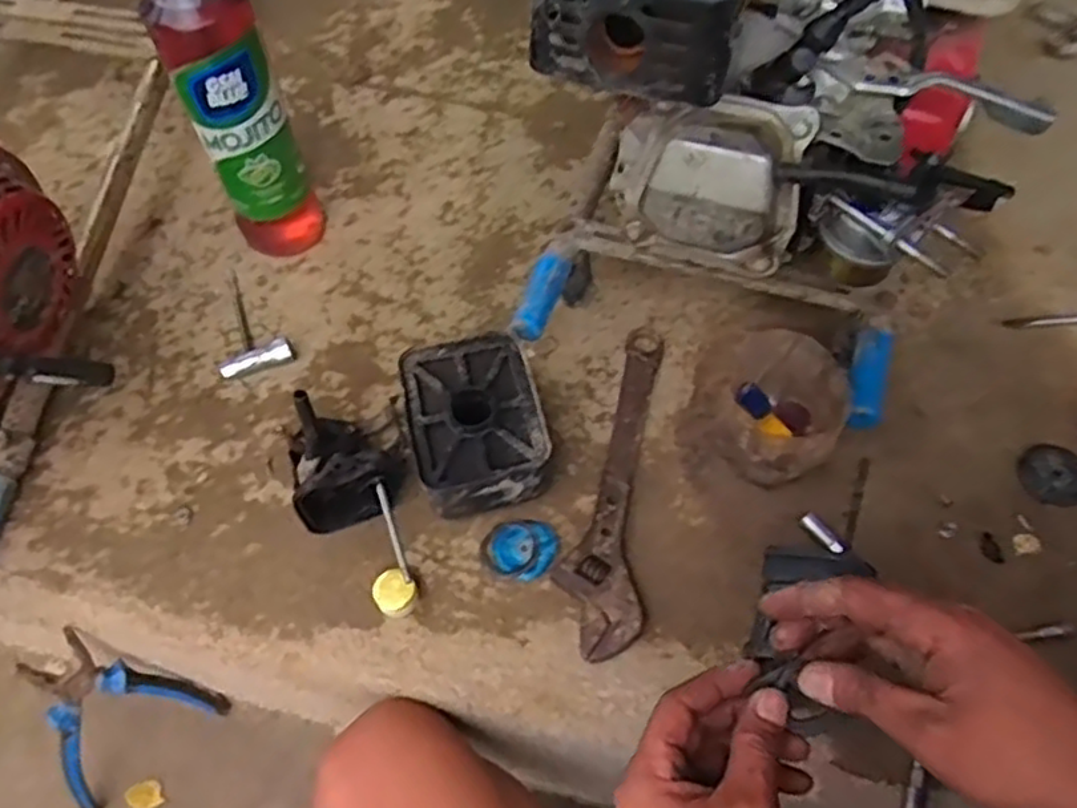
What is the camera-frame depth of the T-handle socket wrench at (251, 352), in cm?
74.4
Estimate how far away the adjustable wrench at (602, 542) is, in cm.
65.2
